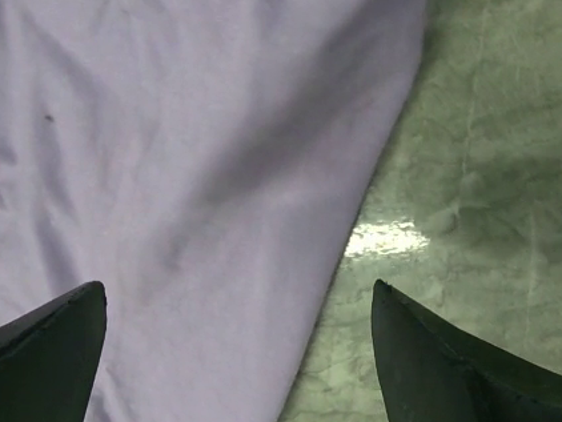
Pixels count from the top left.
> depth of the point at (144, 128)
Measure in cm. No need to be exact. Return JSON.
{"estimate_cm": 19}
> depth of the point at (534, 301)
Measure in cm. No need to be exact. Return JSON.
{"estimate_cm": 16}
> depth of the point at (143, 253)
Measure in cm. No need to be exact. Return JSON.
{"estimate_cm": 21}
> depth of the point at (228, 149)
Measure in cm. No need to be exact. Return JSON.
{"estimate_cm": 17}
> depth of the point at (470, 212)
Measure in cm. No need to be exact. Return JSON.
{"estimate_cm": 16}
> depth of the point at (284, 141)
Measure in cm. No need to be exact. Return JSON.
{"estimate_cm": 17}
